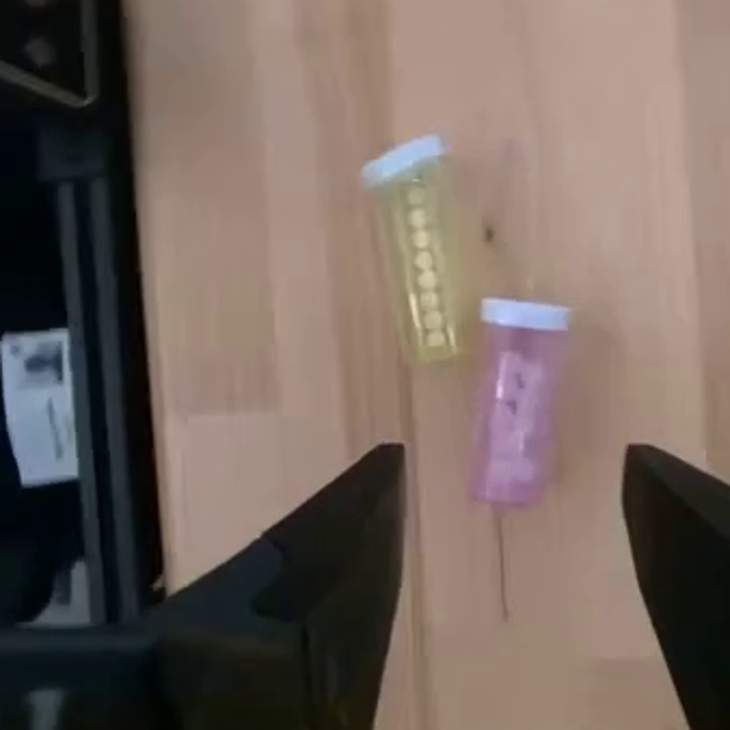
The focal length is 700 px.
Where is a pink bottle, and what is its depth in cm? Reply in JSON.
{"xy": [523, 325], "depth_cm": 21.4}
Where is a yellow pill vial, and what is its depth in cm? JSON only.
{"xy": [409, 173], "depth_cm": 23.1}
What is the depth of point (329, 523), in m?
0.075
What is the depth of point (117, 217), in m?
0.246
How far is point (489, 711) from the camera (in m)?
0.230
